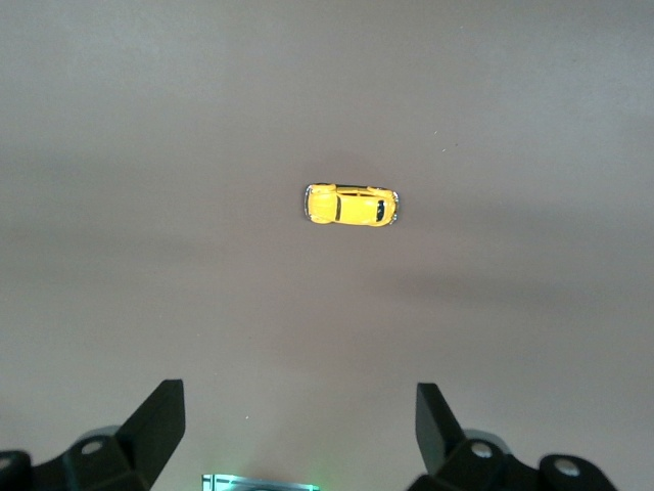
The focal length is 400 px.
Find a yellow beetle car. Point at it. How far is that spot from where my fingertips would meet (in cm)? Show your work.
Where the fingertips would meet: pixel (303, 391), depth: about 16.4 cm
Yellow beetle car: pixel (330, 204), depth: about 46.0 cm
Ahead = object depth - fingertip depth = 46.0 - 16.4 = 29.6 cm
Right of the fingertips: about 1.2 cm
Down from the fingertips: about -11.0 cm
Total distance = sqrt(ahead^2 + right^2 + down^2) = sqrt(29.6^2 + 1.2^2 + (-11.0)^2) = 31.6 cm
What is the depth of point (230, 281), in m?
0.533
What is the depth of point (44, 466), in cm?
10.3
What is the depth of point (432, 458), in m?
0.127
